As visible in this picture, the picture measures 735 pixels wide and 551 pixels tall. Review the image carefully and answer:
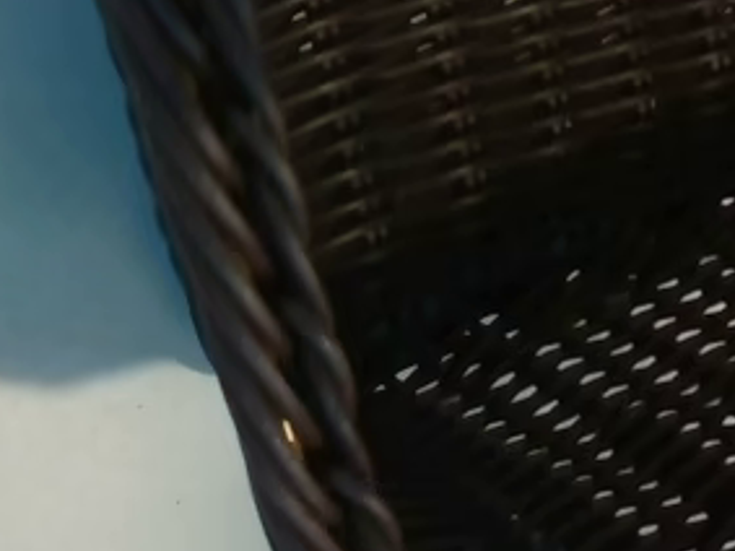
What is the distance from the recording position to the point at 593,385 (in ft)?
0.77

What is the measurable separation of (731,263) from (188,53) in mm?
147

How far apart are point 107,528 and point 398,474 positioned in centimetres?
5.5

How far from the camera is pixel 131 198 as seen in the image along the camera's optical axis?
221 mm

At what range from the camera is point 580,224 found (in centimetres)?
25.8

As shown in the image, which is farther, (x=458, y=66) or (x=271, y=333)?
(x=458, y=66)

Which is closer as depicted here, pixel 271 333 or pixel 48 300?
pixel 271 333

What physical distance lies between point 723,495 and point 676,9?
0.10 m

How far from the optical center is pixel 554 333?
0.25 m

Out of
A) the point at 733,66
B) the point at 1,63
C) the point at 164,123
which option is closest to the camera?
the point at 164,123

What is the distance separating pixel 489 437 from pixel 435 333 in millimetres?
27

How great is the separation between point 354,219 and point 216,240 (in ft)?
0.29

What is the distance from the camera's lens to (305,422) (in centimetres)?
15.9

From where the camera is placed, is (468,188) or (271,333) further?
(468,188)

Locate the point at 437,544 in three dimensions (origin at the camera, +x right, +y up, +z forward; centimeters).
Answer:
(1.0, -3.9, 20.3)

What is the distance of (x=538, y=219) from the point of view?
254 millimetres

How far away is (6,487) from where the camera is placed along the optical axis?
0.737ft

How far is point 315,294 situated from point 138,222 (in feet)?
0.25

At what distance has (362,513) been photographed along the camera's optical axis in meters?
0.17

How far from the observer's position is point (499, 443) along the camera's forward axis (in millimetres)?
226

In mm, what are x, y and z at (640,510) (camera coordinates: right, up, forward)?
(41, -35, 210)

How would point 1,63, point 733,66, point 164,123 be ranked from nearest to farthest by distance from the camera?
point 164,123 → point 1,63 → point 733,66

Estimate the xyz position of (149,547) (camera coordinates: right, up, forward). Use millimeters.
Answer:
(-39, -49, 245)
